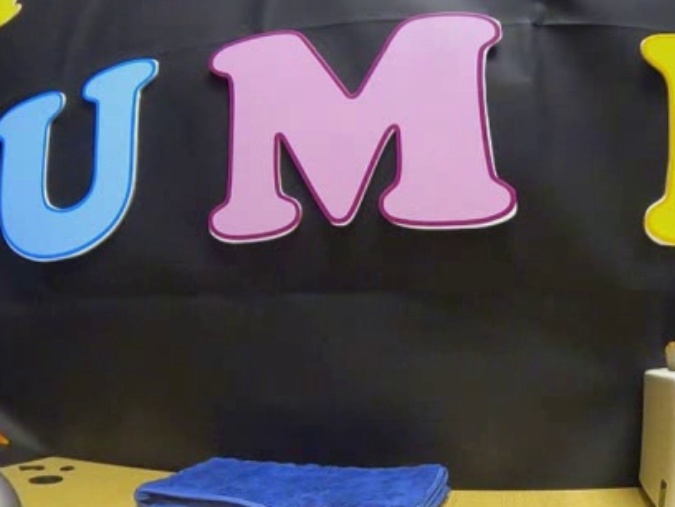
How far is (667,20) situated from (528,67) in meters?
0.20

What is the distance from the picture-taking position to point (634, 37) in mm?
520

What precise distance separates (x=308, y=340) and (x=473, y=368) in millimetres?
204

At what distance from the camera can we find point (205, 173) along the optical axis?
2.205 ft

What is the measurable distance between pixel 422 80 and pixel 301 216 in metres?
0.23

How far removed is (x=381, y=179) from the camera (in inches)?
24.03

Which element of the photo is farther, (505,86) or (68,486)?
(68,486)

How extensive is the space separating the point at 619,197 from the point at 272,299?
1.416ft

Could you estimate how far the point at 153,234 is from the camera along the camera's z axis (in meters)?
0.69

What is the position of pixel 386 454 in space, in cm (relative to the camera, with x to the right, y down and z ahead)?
(5.8, 28.2, 61.1)

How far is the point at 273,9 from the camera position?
0.66 meters

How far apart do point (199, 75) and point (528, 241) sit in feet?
1.62

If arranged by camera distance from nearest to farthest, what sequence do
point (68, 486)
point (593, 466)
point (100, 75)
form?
point (593, 466), point (68, 486), point (100, 75)

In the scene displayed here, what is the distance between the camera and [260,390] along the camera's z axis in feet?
2.15

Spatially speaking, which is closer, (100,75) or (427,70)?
(427,70)

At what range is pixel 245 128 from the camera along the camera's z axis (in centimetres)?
65.4

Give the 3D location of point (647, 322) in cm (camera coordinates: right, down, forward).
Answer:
(35.1, 7.5, 52.4)

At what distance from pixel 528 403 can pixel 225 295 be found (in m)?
0.40

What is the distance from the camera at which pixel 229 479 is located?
59.3cm

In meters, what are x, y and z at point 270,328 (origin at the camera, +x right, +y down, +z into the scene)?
(-0.084, 0.104, 0.650)

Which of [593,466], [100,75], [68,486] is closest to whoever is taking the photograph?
[593,466]

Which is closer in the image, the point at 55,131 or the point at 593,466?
the point at 593,466

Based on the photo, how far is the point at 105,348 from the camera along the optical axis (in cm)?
71.9
